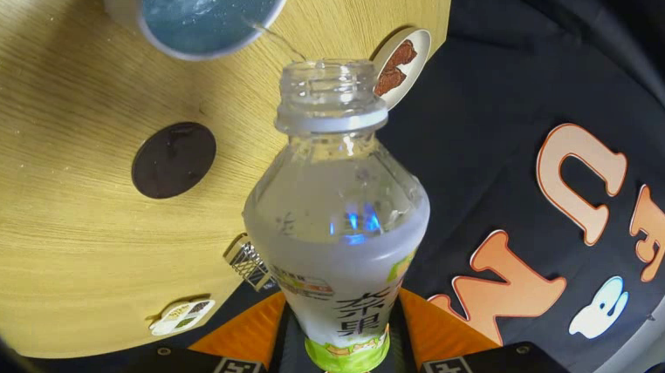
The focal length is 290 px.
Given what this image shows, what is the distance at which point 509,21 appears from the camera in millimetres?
640

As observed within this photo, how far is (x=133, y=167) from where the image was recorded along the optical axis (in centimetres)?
25.6

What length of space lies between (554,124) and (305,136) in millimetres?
789

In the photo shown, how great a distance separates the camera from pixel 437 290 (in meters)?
0.572

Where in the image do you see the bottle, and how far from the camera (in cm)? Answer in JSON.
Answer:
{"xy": [339, 231], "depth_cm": 7.5}

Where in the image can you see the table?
(43, 213)

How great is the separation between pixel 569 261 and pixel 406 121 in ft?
1.954

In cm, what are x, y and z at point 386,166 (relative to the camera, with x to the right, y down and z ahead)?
(1.6, -0.7, 8.4)

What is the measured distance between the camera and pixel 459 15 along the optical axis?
0.684m

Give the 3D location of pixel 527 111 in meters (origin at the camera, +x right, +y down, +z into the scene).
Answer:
(0.506, -0.217, 0.595)

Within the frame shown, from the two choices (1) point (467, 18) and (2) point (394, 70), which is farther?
(1) point (467, 18)

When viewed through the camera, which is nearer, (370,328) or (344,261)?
(344,261)

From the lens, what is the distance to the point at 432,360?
0.080 meters

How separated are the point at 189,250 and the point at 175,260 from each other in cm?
3.6

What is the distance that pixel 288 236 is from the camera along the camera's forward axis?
0.254 ft

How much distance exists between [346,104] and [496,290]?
67.0 centimetres

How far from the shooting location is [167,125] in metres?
0.258

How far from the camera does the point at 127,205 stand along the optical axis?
0.933ft

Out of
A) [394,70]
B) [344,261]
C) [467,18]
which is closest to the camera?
[344,261]
